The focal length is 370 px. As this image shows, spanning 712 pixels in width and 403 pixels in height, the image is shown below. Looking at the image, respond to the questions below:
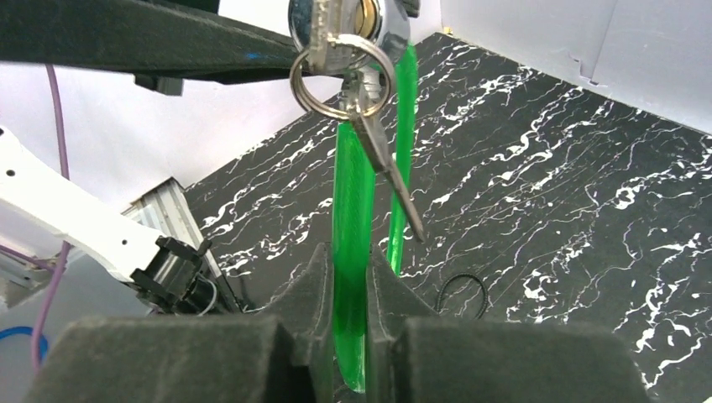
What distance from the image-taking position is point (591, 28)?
24.23 inches

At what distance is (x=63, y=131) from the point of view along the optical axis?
59.0cm

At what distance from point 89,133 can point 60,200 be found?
1.035ft

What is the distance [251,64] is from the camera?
0.344 ft

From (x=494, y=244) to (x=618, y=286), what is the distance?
0.497 ft

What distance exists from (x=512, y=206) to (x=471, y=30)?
0.500 m

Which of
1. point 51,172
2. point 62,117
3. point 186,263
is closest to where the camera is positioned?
point 51,172

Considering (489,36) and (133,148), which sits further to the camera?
(489,36)

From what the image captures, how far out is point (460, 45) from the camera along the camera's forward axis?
82.8 cm

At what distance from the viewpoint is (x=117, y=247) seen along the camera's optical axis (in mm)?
409

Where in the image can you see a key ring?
(340, 80)

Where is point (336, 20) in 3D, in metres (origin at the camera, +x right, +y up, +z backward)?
(-0.005, 0.044, -0.086)

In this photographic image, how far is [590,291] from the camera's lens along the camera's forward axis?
444mm

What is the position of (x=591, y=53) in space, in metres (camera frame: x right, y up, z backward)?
(0.417, 0.269, -0.639)

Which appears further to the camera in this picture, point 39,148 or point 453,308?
point 39,148

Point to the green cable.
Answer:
(353,217)

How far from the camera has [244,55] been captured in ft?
0.335

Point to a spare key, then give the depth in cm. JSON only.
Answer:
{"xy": [386, 164], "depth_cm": 10.3}

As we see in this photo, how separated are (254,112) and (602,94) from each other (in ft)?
2.214

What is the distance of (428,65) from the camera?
80.7 cm
